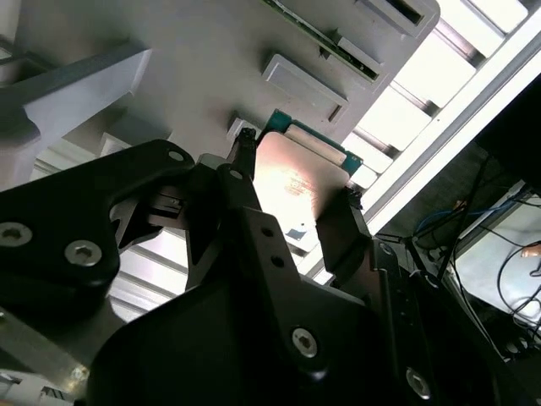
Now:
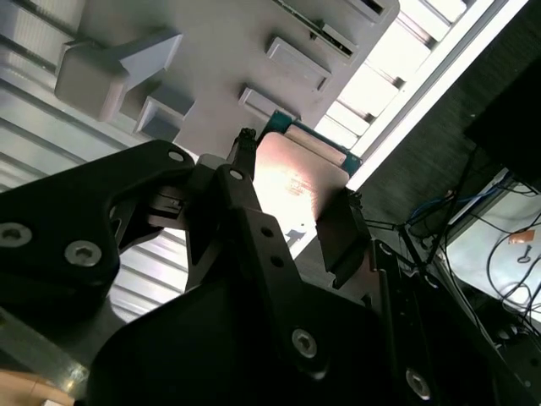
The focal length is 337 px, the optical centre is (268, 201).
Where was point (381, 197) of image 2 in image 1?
hidden
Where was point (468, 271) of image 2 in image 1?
[478, 285]
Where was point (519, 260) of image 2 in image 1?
[531, 274]
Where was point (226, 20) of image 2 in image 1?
[210, 31]
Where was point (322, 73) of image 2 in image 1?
[335, 99]
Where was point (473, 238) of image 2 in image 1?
[484, 251]
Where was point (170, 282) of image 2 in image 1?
hidden
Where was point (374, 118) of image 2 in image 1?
[398, 153]
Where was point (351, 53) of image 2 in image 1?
[375, 76]
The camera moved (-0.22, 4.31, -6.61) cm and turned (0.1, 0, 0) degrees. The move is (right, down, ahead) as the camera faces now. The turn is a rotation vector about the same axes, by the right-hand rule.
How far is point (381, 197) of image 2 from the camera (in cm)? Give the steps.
Same point in image 1: hidden, so can't triangulate
Depth by eye ≈ 137.5 cm
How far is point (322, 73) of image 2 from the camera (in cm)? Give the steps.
Same point in image 1: (335, 99)
Lens distortion: small
Without the rotation = (335, 99) rotated by (-0.1, 0, 0) degrees = (335, 100)
Shift in y = 100 - 73 = 27 px
Pixels from centre = 100 - 201 = -101 px
Depth = (focal length · move down - pixels from centre · move ahead) / shift = (337 · 4.31 - (-101) · (-6.61)) / 27 = (1452.47 - 667.61) / 27 = 784.86 / 27 = 29.1 cm
